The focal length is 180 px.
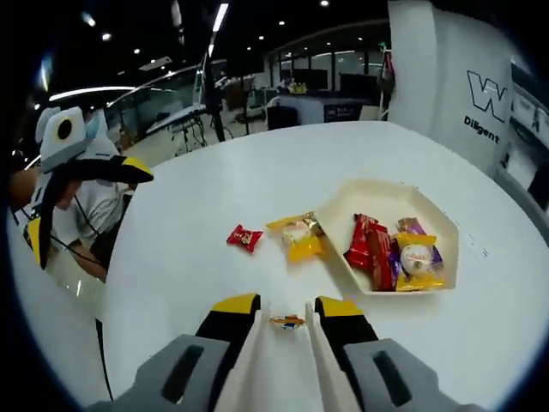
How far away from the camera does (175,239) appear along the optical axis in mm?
246

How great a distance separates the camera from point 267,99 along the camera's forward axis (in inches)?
159.50

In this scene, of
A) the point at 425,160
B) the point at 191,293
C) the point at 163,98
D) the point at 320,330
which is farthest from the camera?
the point at 163,98

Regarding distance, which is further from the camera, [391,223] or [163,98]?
[163,98]

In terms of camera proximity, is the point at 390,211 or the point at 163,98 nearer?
the point at 390,211

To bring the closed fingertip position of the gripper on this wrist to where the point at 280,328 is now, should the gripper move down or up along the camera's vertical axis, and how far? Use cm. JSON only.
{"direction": "down", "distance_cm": 5.4}

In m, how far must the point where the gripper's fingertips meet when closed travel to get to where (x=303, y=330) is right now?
0.059

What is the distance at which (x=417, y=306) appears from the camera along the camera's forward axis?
0.144 meters

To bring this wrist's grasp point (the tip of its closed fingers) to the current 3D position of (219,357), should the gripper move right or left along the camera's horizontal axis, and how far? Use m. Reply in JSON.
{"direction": "left", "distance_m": 0.034}

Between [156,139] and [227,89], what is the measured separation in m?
2.198

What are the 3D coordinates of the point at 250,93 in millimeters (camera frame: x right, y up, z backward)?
(-890, 3074, -3822)

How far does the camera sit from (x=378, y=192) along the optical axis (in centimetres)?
27.5

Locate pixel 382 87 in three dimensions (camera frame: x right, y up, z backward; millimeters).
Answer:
(1293, 1688, -1719)

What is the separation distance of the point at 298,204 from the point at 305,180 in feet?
0.248

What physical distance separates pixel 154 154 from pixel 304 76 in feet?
10.362

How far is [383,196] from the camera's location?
0.900 feet

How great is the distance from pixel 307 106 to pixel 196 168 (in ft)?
6.935

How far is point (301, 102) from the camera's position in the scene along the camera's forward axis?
209.3cm

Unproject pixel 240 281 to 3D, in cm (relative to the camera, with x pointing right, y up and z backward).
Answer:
(-5.0, -7.6, -19.2)

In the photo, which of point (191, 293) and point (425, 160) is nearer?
point (191, 293)

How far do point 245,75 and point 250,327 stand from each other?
2903 millimetres

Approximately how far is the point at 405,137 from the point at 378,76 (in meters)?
2.001

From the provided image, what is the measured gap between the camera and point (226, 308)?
0.083m

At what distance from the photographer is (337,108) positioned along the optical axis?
187.4 centimetres

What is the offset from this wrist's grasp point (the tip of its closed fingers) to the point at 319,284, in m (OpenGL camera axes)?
(0.026, -0.021, -0.057)

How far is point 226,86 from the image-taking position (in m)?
3.268

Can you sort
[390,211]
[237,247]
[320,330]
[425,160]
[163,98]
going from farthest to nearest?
[163,98], [425,160], [390,211], [237,247], [320,330]
